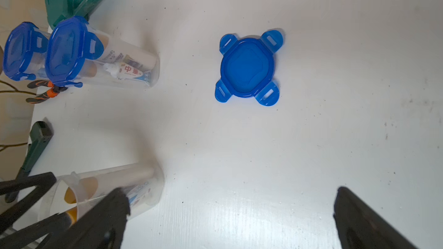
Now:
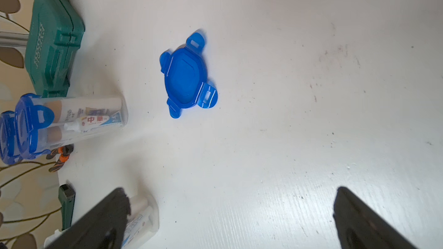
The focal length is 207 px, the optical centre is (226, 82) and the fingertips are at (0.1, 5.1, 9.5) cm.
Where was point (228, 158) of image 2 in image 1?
[270, 159]
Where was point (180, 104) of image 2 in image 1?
[233, 91]
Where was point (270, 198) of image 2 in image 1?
[308, 211]
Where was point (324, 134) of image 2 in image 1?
[384, 170]
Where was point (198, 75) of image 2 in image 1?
[266, 71]
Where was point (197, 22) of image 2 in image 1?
[276, 21]
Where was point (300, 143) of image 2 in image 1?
[356, 171]
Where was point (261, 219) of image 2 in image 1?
[289, 227]
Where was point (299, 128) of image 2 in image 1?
[360, 157]
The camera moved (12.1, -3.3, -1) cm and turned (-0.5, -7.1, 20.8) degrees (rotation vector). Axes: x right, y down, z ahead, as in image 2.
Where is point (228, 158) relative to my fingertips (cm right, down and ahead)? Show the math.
Same point in image 1: (270, 159)
Lens distortion: small
Without the rotation = (270, 159) rotated by (0.5, 7.1, -20.8) degrees = (323, 134)
Disparity in x = 323 - 228 = 95 px
Pixels from centre = 323 - 226 = 97 px
Depth = (focal length × move right - pixels from centre × move ahead) / disparity = (207 × 12.1 - 97 × (-1)) / 95 = (2504.7 - (-97)) / 95 = 2601.7 / 95 = 27.4 cm
Right of the camera ≈ 0.1 cm
Down from the camera ≈ 9.4 cm
From the fingertips = (right, down, depth) - fingertips = (0.1, 9.4, 27.4) - (0.1, 5.1, 9.5) = (0.0, 4.3, 17.9) cm
Between the fingers? no
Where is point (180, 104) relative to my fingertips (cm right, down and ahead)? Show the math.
Same point in image 1: (233, 91)
Lens distortion: small
Without the rotation = (233, 91) rotated by (0.5, 7.1, -20.8) degrees = (261, 82)
Disparity in x = 261 - 180 = 81 px
Pixels from centre = 261 - 226 = 35 px
Depth = (focal length × move right - pixels from centre × move ahead) / disparity = (207 × 12.1 - 35 × (-1)) / 81 = (2504.7 - (-35)) / 81 = 2539.7 / 81 = 31.4 cm
Right of the camera ≈ -7.1 cm
Down from the camera ≈ 3.2 cm
From the fingertips = (right, down, depth) - fingertips = (-7.1, 3.2, 31.4) - (0.1, 5.1, 9.5) = (-7.2, -1.9, 21.9) cm
Between the fingers? no
